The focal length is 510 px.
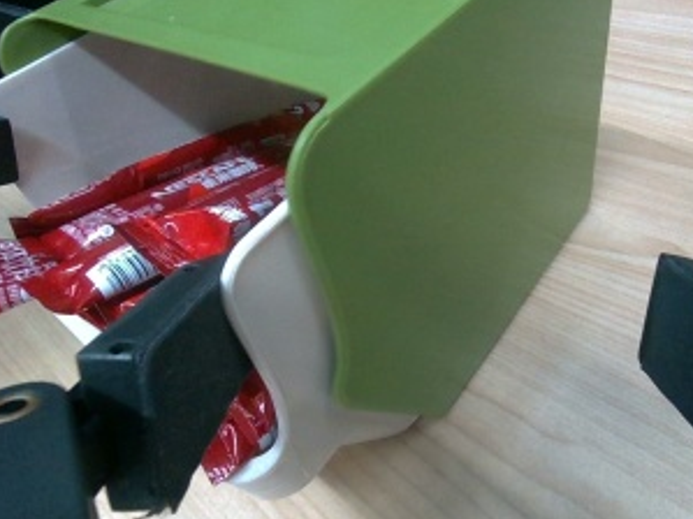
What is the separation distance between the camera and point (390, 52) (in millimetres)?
91

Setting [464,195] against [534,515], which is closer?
[464,195]

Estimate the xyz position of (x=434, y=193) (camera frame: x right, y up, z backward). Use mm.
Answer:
(21, 15, -116)

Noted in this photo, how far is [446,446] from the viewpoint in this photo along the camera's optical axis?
6.68 inches

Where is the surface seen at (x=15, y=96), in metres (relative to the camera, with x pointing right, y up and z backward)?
(-0.102, 0.051, -0.166)

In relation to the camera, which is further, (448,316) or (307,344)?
(448,316)

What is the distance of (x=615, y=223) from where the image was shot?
0.690 ft

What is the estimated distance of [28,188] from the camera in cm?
17.9

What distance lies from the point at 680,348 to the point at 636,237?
0.139 m

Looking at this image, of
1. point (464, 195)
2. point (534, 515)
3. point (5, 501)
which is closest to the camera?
point (5, 501)

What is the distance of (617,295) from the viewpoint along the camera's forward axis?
0.187m

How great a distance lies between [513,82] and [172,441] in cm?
11.0

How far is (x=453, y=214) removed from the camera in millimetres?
125

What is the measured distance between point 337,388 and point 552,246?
0.429ft

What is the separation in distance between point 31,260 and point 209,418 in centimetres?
12.4

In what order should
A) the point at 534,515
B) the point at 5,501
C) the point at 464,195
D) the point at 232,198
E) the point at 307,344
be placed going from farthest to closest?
the point at 232,198 > the point at 534,515 > the point at 464,195 > the point at 307,344 > the point at 5,501

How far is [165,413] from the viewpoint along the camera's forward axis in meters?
0.067

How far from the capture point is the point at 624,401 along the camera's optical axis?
16.1 centimetres

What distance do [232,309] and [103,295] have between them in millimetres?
93

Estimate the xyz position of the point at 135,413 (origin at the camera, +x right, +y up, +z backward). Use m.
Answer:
(-0.025, -0.019, -0.064)

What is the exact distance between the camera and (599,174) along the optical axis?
231 mm

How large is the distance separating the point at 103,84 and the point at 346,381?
0.138 meters

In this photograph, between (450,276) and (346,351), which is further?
(450,276)
